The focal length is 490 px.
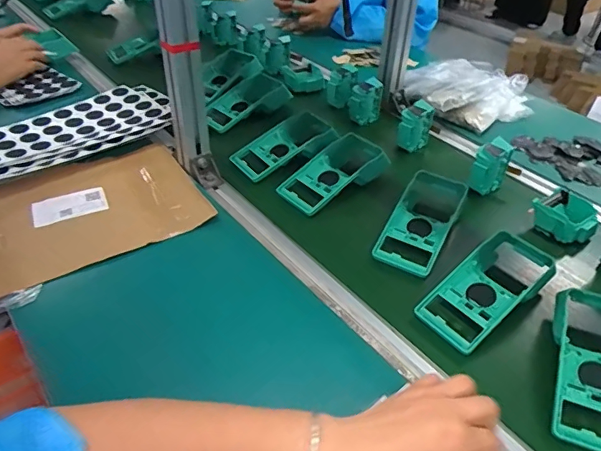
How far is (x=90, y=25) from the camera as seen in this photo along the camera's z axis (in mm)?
1539

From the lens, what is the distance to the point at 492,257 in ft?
2.142

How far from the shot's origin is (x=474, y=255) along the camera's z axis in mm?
625

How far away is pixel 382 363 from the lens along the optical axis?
540 millimetres

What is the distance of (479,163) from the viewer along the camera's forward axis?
2.527 ft

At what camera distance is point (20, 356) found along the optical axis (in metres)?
0.992

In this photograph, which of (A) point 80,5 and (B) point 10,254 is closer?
(B) point 10,254

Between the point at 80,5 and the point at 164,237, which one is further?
the point at 80,5

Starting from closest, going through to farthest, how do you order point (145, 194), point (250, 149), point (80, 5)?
point (145, 194), point (250, 149), point (80, 5)

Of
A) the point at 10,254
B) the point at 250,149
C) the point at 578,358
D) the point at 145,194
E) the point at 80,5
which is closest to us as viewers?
the point at 578,358

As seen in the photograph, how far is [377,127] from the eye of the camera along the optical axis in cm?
106.8

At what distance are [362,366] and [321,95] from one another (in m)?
0.675

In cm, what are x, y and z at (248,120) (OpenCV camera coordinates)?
(-10.4, -20.8, 96.8)

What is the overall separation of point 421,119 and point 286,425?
674 mm

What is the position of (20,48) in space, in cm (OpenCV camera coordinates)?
(-59.2, -37.3, 103.1)

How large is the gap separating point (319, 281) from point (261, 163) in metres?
0.301

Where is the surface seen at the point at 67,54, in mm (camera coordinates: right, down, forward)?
(-548, -402, 1148)

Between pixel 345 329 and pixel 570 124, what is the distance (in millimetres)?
807

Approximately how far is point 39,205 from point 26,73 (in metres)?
0.497

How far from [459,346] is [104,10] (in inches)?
59.41

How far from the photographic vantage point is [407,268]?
0.641 m

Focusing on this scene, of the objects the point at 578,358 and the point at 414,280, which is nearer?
the point at 578,358

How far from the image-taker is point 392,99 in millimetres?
1026
